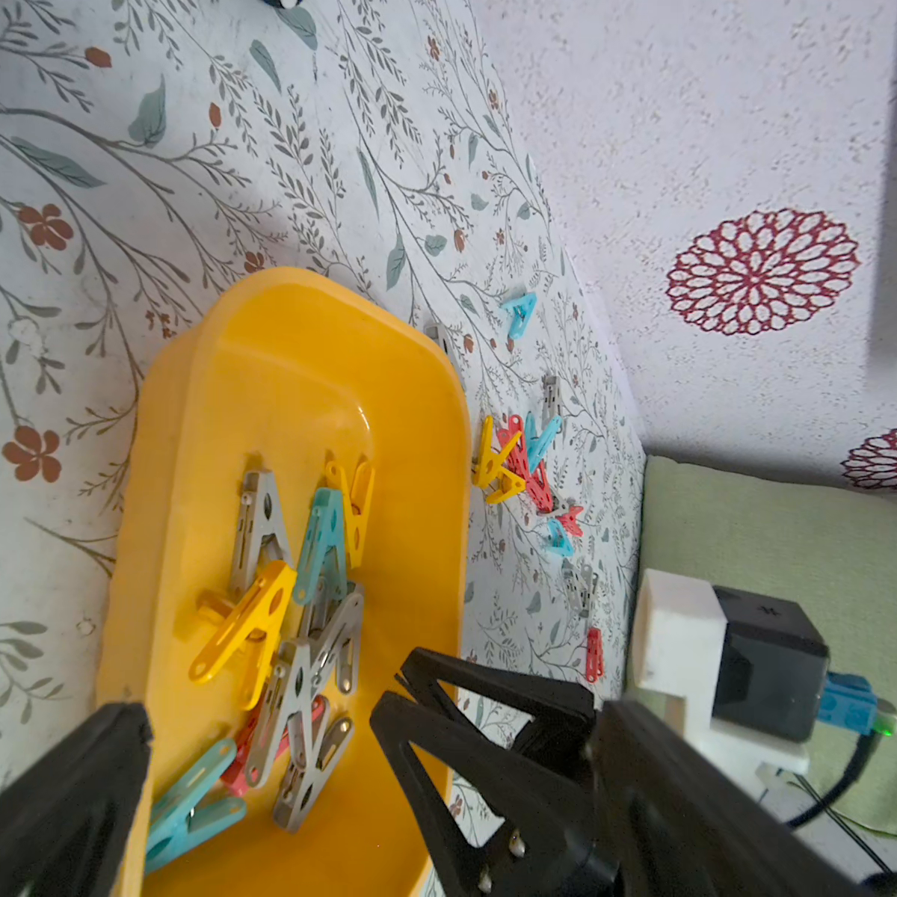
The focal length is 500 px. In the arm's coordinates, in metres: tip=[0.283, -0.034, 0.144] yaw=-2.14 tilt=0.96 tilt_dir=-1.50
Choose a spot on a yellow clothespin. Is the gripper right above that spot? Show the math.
Yellow clothespin: at (257, 614)
Going straight down, the gripper lands at: (111, 607)
Offset right in the image ≈ 0.054 m
Offset up in the image ≈ -0.012 m
Image right, in the arm's axes = (cos(yaw), sin(yaw)) = (cos(-2.14), sin(-2.14)) = (-0.539, -0.842)
Image up, in the arm's axes = (-sin(yaw), cos(yaw)) = (0.842, -0.539)
Move = offset right · image right + offset up · image up = 0.054 · (-0.539, -0.842) + (-0.012) · (0.842, -0.539) = (-0.039, -0.039) m
New position = tip + move = (0.283, -0.034) + (-0.039, -0.039) = (0.244, -0.073) m
Distance to move = √((-0.039)² + (-0.039)²) = 0.055 m
Lined up (within 0.02 m)? 0.055 ≥ 0.02, so no
